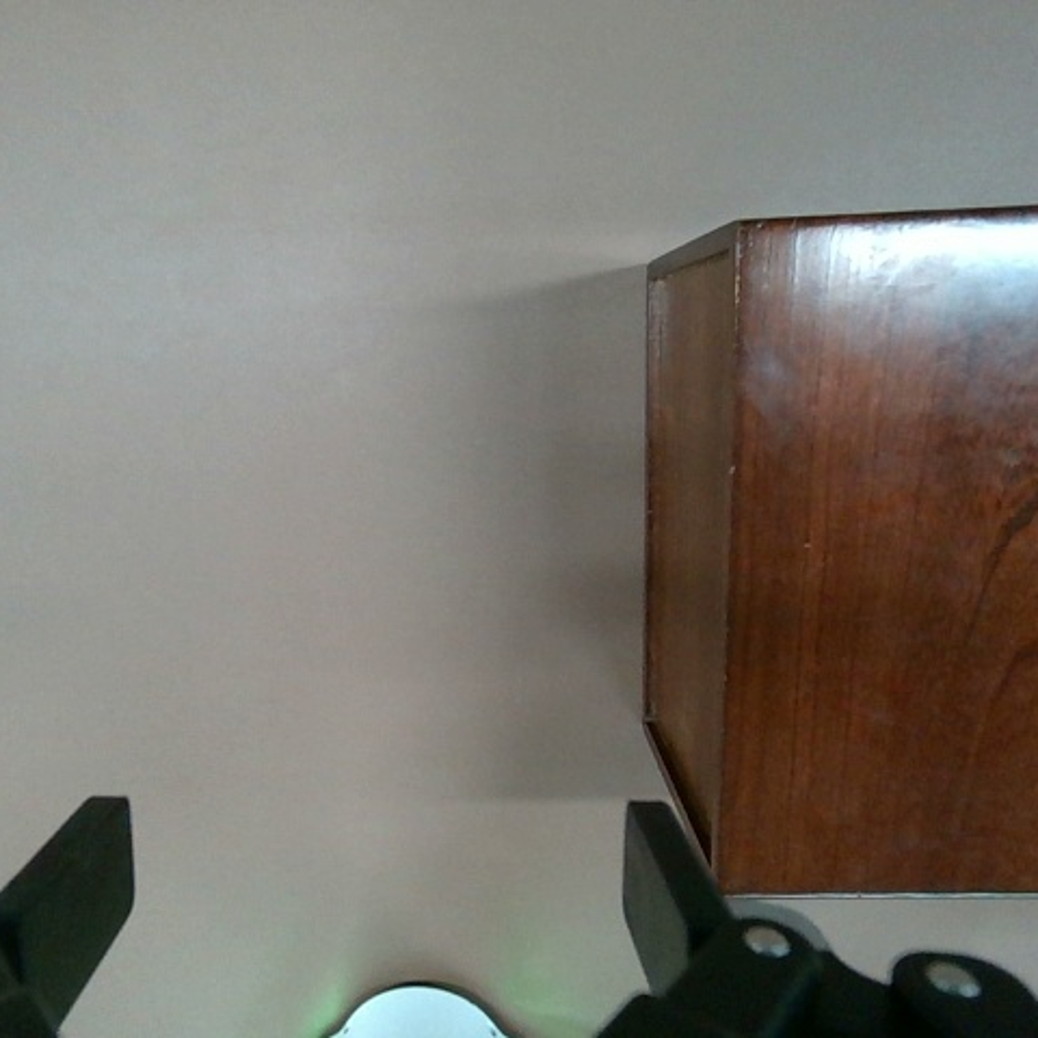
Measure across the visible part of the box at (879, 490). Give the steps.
Actual span ≈ 33.7 cm
Edges: (879, 217), (879, 889)
Span in pixels = 889 - 217 = 672 px
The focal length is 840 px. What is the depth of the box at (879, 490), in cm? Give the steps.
Depth = focal length · actual span / span in pixels = 840 · 33.7 / 672 = 42.1 cm
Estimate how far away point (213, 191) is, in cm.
59.1
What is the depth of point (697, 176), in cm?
56.9
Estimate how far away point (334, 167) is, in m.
0.58
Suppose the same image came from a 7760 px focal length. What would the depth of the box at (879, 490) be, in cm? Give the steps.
Depth = focal length · actual span / span in pixels = 7760 · 33.7 / 672 = 389.2 cm
